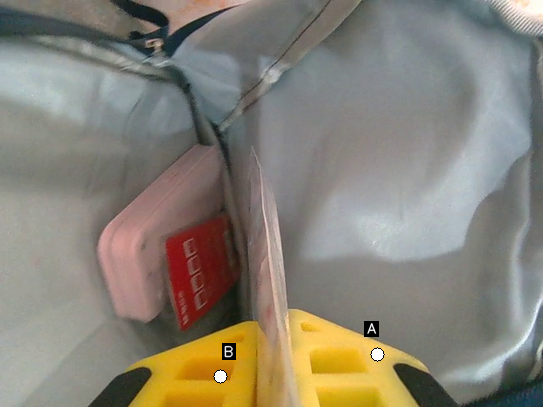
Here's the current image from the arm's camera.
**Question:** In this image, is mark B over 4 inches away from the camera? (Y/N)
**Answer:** N

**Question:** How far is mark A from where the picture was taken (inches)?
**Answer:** roughly 2.7 inches

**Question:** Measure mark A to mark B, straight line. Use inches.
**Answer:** roughly 1.3 inches

